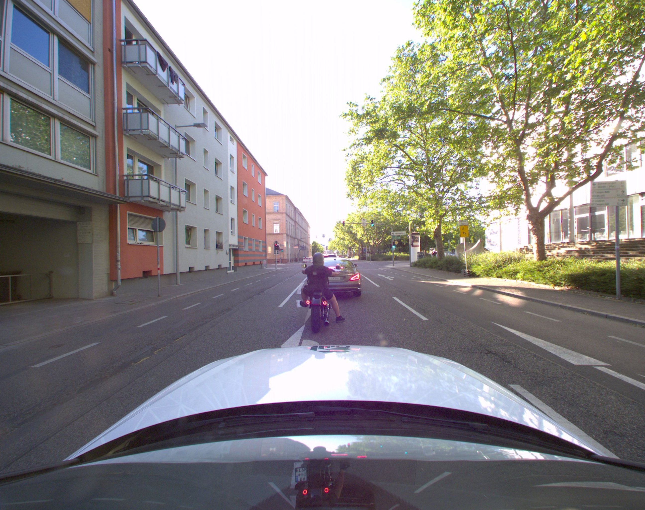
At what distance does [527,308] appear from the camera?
22.5 ft

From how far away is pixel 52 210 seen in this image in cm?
807

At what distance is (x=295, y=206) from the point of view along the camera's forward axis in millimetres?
59467

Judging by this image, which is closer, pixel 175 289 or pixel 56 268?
pixel 56 268

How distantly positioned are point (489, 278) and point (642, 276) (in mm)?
6080

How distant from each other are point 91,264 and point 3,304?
2.35 m

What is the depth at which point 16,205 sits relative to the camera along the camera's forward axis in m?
7.15

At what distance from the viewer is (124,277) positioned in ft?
32.7

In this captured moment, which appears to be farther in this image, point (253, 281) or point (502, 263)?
point (253, 281)

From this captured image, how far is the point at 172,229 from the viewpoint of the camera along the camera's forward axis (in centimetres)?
1309

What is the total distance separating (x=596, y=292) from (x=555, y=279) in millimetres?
1576

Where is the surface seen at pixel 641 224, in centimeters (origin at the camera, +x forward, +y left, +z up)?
(1701, -2219, 201)

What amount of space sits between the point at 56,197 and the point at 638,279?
1797 cm

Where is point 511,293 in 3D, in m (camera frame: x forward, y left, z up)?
(9.07, -6.93, -1.49)

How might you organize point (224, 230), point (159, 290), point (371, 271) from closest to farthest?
point (159, 290) → point (224, 230) → point (371, 271)

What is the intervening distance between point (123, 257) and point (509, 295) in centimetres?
1527

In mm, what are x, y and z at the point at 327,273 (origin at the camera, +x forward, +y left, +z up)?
(5262, -14, -432)

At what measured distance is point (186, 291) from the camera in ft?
36.4

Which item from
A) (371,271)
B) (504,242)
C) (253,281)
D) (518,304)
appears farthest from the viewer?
(504,242)

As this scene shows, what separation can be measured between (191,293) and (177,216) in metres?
4.96

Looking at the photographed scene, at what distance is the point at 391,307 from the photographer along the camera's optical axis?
22.8 ft

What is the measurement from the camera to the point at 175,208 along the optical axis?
38.8 ft
